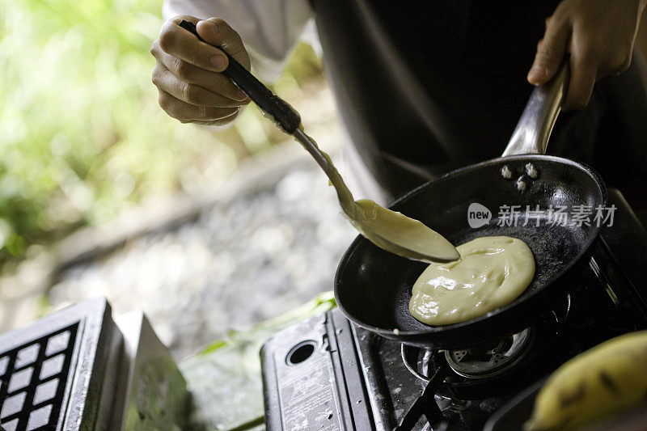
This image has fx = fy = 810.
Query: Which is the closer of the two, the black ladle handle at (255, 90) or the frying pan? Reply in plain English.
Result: The black ladle handle, by the look of it.
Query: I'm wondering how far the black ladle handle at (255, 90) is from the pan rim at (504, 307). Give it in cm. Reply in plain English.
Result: The distance is about 24.1 centimetres.
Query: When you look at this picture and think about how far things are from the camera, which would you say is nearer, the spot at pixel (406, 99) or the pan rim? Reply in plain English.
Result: the pan rim
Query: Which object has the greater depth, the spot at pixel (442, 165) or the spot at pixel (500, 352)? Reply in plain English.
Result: Farther: the spot at pixel (442, 165)
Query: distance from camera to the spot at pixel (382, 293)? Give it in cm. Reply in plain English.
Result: I'd say 68.9 centimetres.
